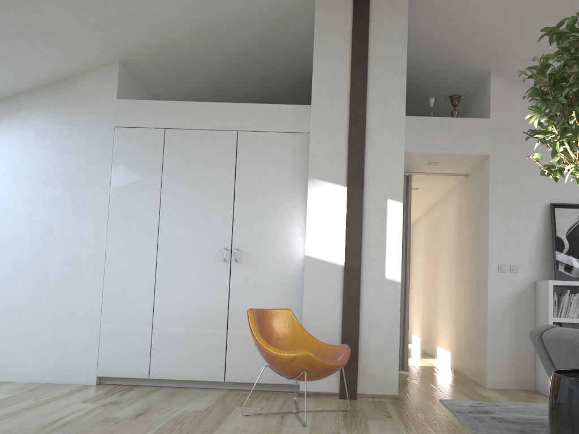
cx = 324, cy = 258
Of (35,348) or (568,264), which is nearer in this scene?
(35,348)

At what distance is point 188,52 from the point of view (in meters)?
4.71

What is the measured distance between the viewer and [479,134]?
16.5 feet

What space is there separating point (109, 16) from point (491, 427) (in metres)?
4.10

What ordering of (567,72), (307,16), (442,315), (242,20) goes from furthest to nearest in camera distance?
1. (442,315)
2. (307,16)
3. (242,20)
4. (567,72)

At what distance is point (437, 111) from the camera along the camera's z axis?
6437 millimetres

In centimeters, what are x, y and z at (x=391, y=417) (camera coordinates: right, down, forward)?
(47, 111, 348)

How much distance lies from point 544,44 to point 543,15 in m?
0.37

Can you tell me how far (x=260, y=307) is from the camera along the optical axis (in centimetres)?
429

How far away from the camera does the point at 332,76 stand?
4.28 metres

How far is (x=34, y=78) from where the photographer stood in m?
4.31

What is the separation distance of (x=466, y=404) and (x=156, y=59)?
408 centimetres

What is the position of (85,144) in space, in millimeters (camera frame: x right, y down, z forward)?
(-2105, -1006, 4418)

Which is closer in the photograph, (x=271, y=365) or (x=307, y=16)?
(x=271, y=365)

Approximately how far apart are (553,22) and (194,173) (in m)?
3.21

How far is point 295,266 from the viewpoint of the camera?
4308mm

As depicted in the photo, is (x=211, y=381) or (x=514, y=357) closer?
(x=211, y=381)

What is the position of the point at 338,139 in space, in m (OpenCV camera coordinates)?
(0.12, -1.01, 4.24)

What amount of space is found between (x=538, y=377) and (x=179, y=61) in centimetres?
456

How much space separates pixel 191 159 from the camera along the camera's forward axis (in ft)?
14.4

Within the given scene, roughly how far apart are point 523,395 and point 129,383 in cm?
349

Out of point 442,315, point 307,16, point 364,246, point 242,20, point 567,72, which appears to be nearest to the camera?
point 567,72

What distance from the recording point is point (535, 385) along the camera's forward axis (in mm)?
4809
